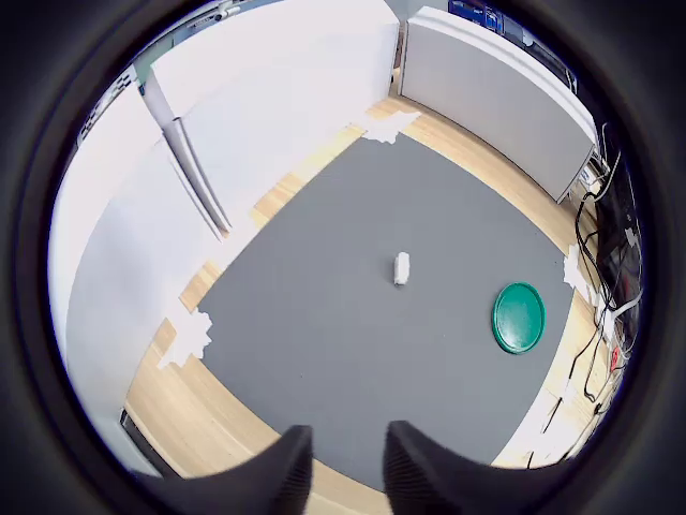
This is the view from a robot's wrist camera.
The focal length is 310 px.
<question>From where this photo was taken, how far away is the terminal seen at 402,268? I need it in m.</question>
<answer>0.290</answer>
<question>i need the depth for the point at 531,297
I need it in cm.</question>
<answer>29.4</answer>
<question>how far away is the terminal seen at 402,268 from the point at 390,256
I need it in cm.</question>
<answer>3.2</answer>
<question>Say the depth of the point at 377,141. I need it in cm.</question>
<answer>38.6</answer>
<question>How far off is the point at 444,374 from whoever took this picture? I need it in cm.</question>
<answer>26.9</answer>
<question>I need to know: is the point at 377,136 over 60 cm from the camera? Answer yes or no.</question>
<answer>no</answer>
